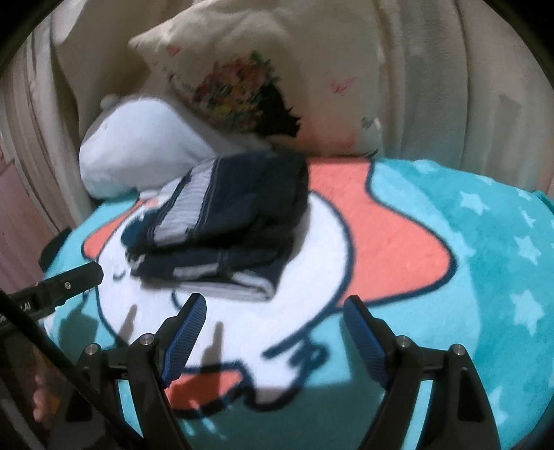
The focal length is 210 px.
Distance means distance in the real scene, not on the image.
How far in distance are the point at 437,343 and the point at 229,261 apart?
167 millimetres

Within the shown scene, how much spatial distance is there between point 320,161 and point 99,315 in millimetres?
354

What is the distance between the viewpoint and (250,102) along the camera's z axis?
241 millimetres

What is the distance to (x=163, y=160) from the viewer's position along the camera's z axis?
29.6 centimetres

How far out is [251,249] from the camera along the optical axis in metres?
0.160

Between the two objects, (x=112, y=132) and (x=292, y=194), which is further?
(x=112, y=132)

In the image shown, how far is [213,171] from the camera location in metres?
0.202

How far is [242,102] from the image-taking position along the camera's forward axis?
0.243 m

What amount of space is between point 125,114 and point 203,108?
154mm

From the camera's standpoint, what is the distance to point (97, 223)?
0.314m

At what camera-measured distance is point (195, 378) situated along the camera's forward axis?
11.5cm

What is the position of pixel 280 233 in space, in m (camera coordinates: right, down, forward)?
(0.005, -0.004, 0.162)

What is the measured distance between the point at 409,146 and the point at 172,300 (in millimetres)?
401

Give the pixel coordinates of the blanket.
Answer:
(467, 242)

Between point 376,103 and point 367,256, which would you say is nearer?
point 367,256

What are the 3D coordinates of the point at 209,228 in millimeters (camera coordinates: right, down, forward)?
(-47, -7, 150)

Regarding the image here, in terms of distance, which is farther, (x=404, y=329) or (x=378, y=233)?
(x=378, y=233)

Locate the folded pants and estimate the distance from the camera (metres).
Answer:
(225, 228), 0.151 metres

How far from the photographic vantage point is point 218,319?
5.87 inches
